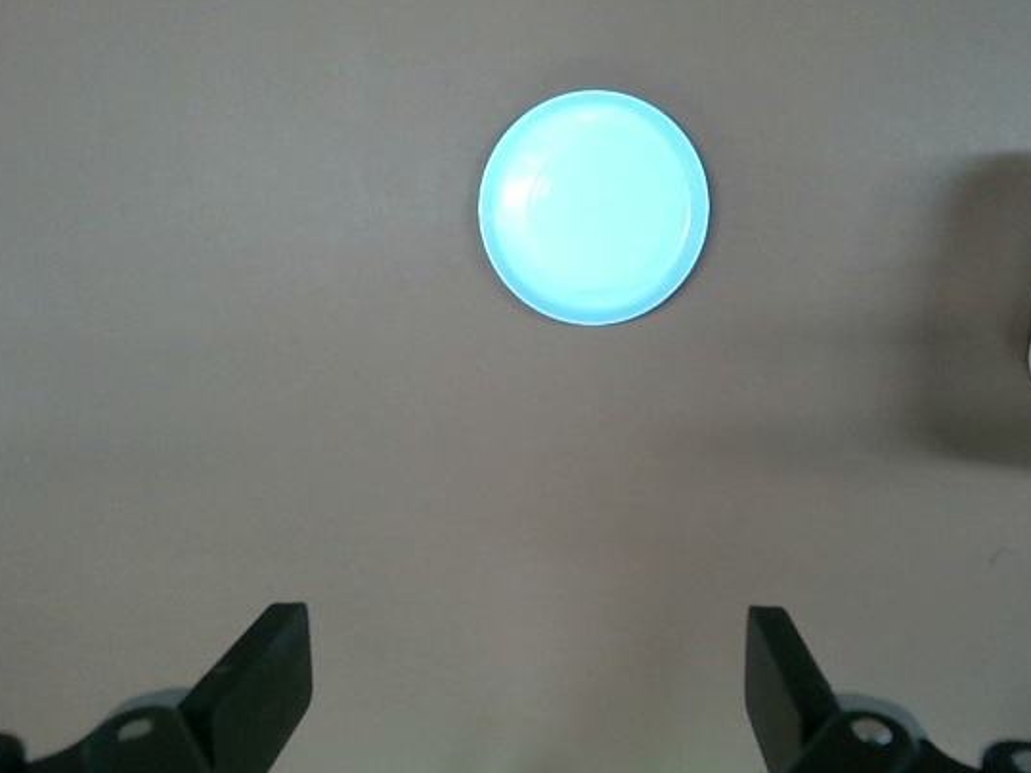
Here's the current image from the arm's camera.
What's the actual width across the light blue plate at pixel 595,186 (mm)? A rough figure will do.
184 mm

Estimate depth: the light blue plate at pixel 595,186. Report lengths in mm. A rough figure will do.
606 mm

